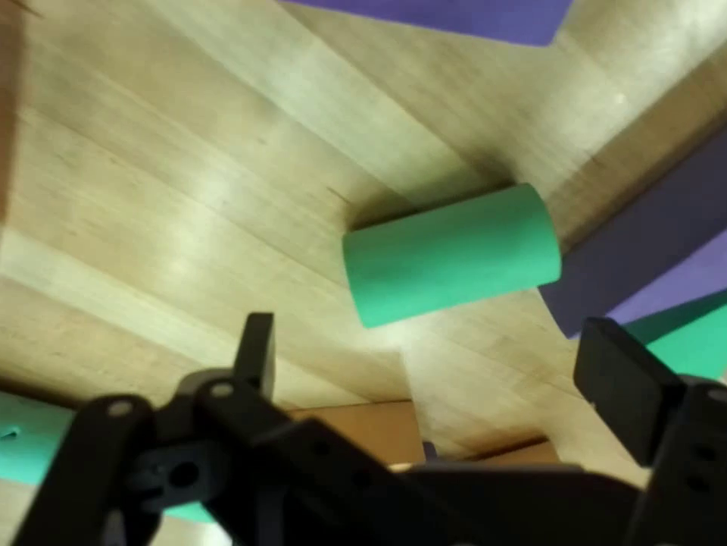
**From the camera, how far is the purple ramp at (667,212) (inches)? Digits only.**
8.5

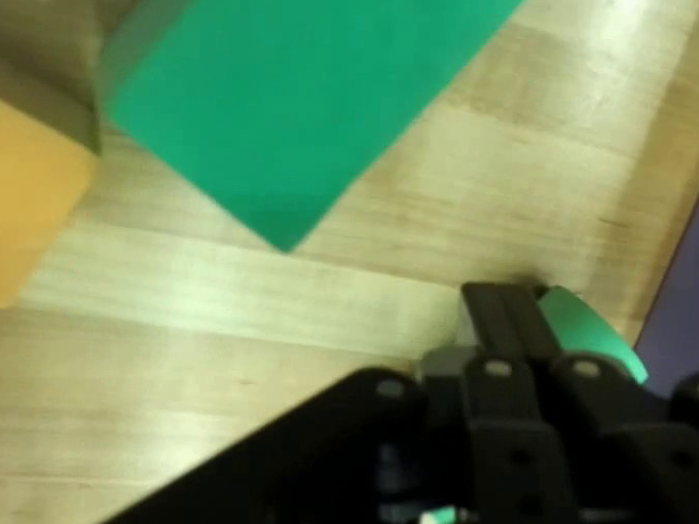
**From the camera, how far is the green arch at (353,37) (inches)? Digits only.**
4.4

